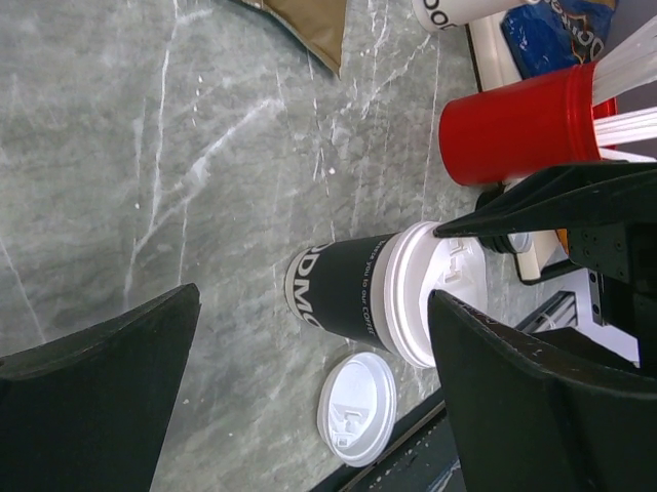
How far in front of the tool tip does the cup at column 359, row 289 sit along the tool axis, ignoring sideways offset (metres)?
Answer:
Roughly 0.05 m ahead of the tips.
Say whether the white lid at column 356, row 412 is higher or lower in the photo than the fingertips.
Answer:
In the photo, the white lid at column 356, row 412 appears lower than the fingertips.
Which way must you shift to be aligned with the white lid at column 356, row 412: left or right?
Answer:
The white lid at column 356, row 412? right.
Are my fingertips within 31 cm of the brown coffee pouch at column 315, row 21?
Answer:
Yep
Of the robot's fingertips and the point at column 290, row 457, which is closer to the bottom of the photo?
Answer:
The point at column 290, row 457 is closer to the bottom edge than the robot's fingertips.
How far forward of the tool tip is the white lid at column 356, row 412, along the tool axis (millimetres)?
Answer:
Still 32 mm.
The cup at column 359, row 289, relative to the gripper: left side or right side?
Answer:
For the cup at column 359, row 289, it's right.
